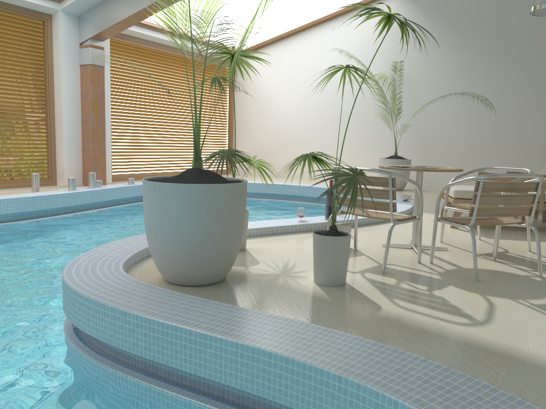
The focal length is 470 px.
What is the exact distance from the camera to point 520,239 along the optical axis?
4769 mm

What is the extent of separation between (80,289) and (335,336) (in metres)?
1.40

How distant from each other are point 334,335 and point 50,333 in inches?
69.1

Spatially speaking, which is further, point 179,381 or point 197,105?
point 197,105

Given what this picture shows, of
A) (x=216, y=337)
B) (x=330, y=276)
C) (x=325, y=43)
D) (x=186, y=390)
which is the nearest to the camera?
(x=216, y=337)

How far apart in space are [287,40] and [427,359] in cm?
1109

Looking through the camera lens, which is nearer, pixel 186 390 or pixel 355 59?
pixel 186 390

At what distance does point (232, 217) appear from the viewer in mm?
2842

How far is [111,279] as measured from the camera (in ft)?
8.98

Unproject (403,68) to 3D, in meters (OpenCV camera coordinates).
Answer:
(2.78, -2.90, 10.08)

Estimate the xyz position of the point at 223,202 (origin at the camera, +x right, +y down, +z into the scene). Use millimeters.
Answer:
(-293, -11, 2776)

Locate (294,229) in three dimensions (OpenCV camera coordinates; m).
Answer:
(0.22, 0.26, 4.77)

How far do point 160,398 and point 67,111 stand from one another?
24.7ft

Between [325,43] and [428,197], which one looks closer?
[428,197]

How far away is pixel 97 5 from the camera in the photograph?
8174mm

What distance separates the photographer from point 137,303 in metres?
2.34

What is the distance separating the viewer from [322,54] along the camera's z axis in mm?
11395

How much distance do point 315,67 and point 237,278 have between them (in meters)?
9.34

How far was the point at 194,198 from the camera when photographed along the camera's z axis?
270cm

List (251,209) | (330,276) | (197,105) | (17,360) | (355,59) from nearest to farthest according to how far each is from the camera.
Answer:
(17,360) → (330,276) → (251,209) → (355,59) → (197,105)

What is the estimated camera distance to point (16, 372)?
2306 millimetres

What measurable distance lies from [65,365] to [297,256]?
188 cm

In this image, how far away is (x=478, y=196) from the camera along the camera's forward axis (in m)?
3.22
